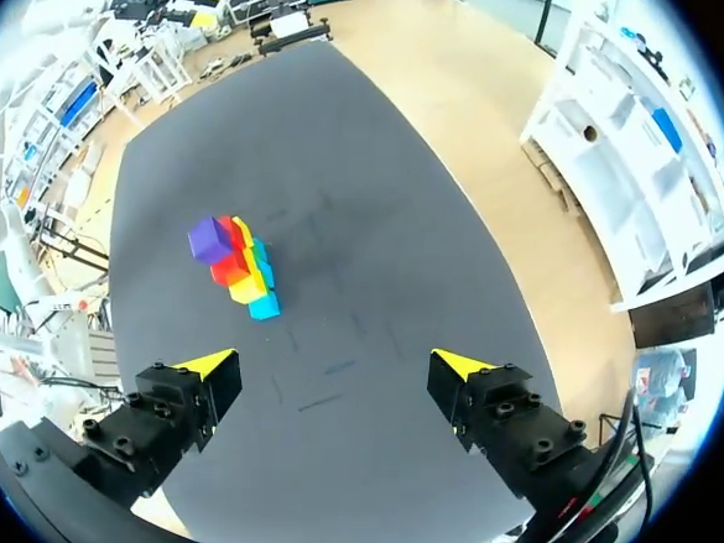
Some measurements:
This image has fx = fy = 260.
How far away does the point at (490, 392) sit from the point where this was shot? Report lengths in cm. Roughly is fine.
around 7 cm
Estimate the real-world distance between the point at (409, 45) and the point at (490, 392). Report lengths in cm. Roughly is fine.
around 239 cm
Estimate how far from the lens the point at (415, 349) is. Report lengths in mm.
around 306 mm
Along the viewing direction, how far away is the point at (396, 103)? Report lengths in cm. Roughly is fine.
around 133 cm
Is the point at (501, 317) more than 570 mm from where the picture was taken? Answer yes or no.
no
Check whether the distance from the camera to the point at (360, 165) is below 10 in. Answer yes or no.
no
